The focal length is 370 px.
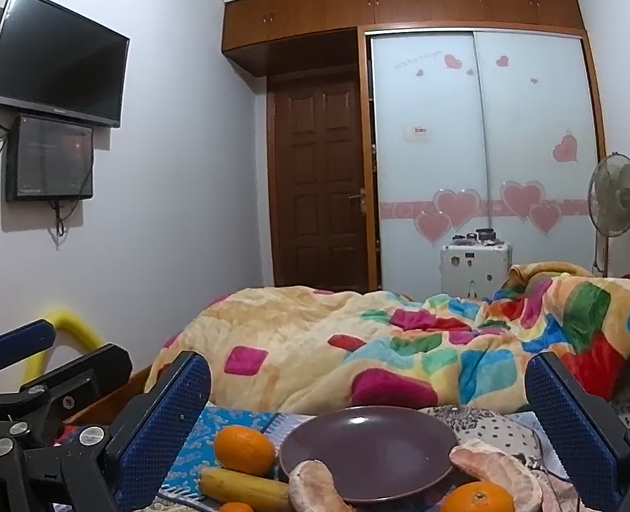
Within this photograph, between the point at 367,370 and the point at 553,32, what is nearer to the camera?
the point at 367,370

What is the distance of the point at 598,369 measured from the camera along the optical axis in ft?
1.688

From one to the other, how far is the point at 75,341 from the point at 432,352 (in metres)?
1.318

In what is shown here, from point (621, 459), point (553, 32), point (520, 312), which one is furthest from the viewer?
point (553, 32)

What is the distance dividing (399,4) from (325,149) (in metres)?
1.273

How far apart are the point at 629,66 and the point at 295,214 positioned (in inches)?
102.65

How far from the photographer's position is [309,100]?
9.470 ft

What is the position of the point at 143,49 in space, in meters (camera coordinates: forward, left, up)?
(1.595, 0.935, 1.054)

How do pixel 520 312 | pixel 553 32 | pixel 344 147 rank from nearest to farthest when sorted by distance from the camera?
pixel 520 312, pixel 553 32, pixel 344 147

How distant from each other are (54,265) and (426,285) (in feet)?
6.452

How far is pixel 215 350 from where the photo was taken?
85.7cm

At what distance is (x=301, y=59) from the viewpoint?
261.8 cm

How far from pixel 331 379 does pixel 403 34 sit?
2.233m

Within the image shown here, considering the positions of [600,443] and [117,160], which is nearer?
[600,443]

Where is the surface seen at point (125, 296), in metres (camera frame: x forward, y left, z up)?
(1.592, 0.893, -0.187)

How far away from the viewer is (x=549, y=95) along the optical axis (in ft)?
5.969

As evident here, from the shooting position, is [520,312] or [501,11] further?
[501,11]

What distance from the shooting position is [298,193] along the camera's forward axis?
2.995 metres

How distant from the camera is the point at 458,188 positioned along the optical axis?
2.086 metres

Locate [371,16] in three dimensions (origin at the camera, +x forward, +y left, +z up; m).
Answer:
(2.050, -0.318, 1.551)

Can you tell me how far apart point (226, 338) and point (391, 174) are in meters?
1.644

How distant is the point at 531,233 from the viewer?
195.9 centimetres

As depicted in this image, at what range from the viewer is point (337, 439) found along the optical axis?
0.411 m
